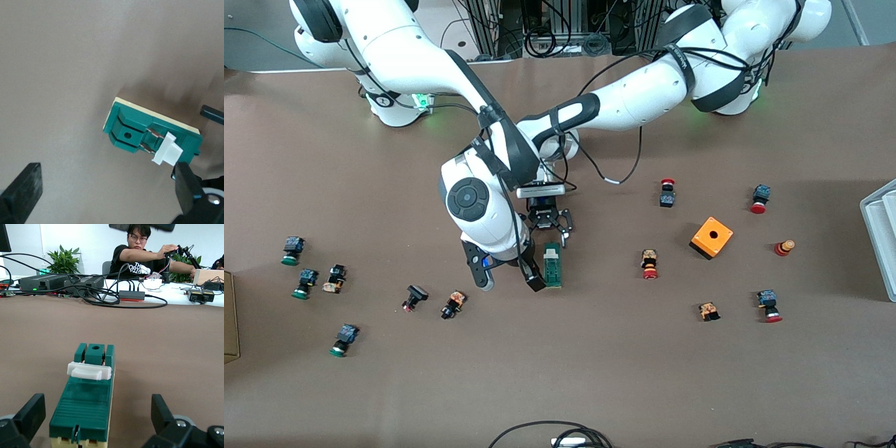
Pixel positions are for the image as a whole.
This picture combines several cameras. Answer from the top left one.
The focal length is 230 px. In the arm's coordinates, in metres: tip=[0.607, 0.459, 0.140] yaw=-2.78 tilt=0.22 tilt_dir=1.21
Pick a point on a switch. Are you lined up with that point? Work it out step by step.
Switch: pixel (140, 130)
Where the gripper would land: (127, 109)
Gap right in the image ≈ 0.016 m
Gap up in the image ≈ -0.020 m
Image right, in the arm's axes = (cos(yaw), sin(yaw)) = (cos(-2.78), sin(-2.78)) = (-0.935, -0.354)
Image up, in the arm's axes = (-sin(yaw), cos(yaw)) = (0.354, -0.935)
Move = gap right × image right + gap up × image up = 0.016 × (-0.935, -0.354) + (-0.020) × (0.354, -0.935) = (-0.022, 0.013) m
Target = tip + move = (0.607, 0.459) + (-0.022, 0.013) = (0.585, 0.472) m
Length of the move = √((-0.022)² + 0.013²) = 0.026 m
Lined up (within 0.02 m)? 0.026 ≥ 0.02, so no
